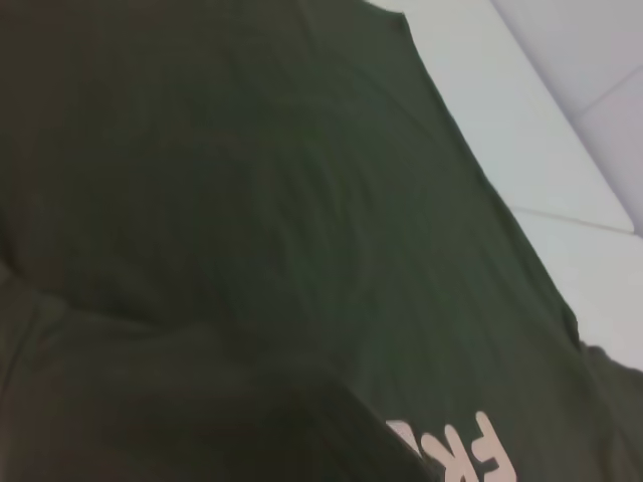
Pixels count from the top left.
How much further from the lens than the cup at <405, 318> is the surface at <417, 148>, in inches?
I don't see any cup in this image.
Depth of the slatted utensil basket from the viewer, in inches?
I can't find the slatted utensil basket in this picture.
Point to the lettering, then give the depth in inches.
<488, 444>, 15.0 inches
